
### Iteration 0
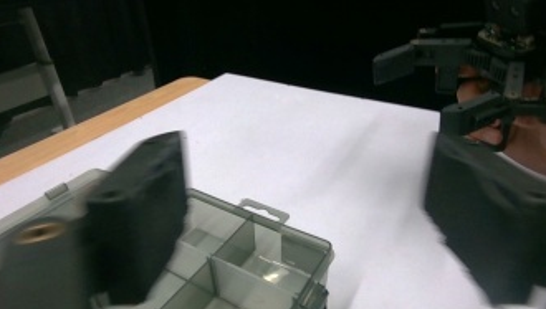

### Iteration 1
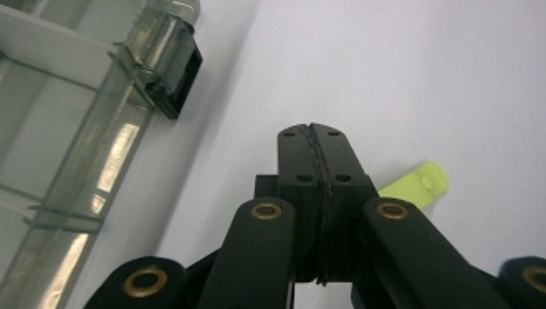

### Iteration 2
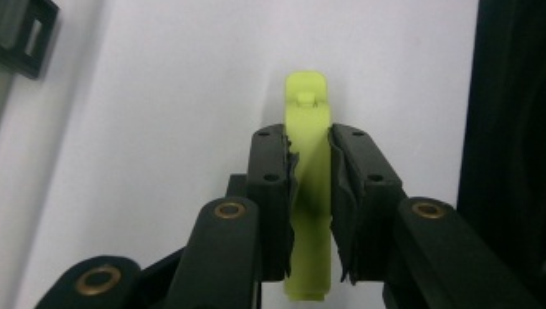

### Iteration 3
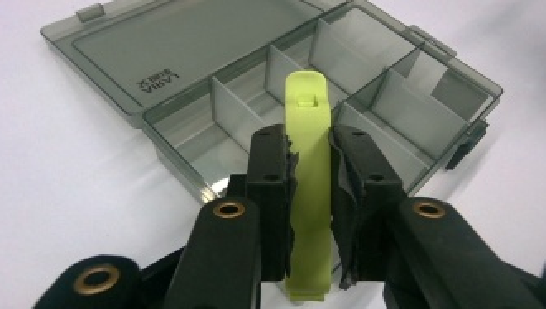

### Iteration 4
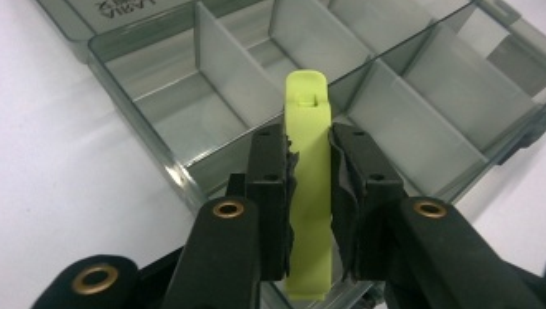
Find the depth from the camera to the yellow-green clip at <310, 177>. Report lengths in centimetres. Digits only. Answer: 9.9
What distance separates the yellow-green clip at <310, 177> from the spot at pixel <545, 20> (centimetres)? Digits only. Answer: 28.7
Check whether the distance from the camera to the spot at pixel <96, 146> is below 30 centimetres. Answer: yep
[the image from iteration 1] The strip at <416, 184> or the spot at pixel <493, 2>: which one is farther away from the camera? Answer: spot at pixel <493, 2>
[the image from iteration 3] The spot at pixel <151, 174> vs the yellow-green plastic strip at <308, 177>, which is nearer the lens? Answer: yellow-green plastic strip at <308, 177>
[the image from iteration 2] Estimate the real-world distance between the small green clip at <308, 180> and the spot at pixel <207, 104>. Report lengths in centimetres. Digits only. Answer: 5.3
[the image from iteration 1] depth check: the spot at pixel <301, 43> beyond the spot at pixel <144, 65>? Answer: yep
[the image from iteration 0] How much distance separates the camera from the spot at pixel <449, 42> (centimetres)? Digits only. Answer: 30.8
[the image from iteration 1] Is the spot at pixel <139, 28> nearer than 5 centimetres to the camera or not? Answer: nope
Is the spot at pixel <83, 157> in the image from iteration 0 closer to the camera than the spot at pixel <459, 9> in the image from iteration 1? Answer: nope
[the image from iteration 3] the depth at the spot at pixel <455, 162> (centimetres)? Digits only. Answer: 23.7
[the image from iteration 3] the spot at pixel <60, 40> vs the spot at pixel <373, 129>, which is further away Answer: spot at pixel <60, 40>
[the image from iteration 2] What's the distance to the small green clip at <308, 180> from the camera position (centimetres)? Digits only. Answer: 9.7
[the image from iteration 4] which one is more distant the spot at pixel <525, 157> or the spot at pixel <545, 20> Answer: spot at pixel <545, 20>
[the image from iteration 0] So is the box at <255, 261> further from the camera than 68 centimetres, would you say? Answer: nope
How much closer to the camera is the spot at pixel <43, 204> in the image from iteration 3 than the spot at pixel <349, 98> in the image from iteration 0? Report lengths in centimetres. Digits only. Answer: 35.8
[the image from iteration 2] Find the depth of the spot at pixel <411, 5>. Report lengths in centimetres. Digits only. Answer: 14.1
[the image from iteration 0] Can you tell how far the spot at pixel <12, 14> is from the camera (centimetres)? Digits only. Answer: 177.4
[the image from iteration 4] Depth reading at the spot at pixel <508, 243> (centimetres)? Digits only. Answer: 16.9
